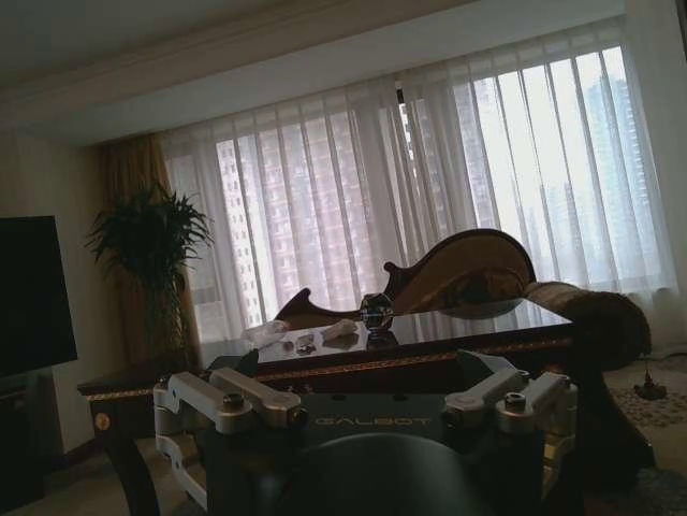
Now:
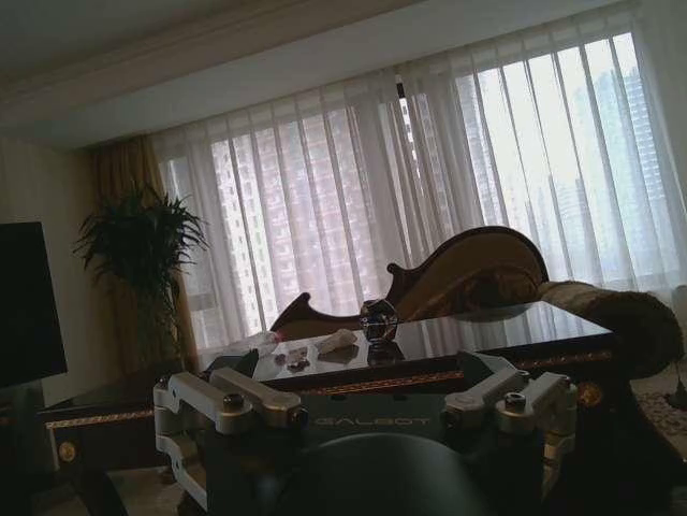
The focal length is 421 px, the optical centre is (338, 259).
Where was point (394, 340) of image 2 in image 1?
[390, 329]
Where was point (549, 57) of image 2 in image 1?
[541, 68]
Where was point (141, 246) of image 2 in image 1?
[149, 241]
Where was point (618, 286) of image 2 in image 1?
[601, 287]
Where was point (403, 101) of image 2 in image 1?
[402, 106]
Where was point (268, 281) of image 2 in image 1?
[269, 276]
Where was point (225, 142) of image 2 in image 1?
[230, 141]
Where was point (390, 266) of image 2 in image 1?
[387, 264]
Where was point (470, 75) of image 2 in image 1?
[467, 83]
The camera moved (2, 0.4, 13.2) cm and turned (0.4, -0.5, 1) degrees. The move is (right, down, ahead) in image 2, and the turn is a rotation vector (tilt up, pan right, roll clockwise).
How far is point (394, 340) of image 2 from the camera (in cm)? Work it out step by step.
Match in image 1: (390, 329)
Lens distortion: small
Corrected for the turn = (390, 329) rotated by (-0.4, 0.5, -1) degrees = (395, 331)
Shift in y = 331 − 340 = -9 px, too small to triangulate
Depth ≈ 94.7 cm
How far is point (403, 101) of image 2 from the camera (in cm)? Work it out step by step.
Match in image 1: (402, 106)
Lens distortion: small
Corrected for the turn = (402, 106) rotated by (-0.4, 0.5, -1) degrees = (403, 108)
Shift in y = 108 − 101 = 7 px, too small to triangulate
Depth ≈ 301.5 cm
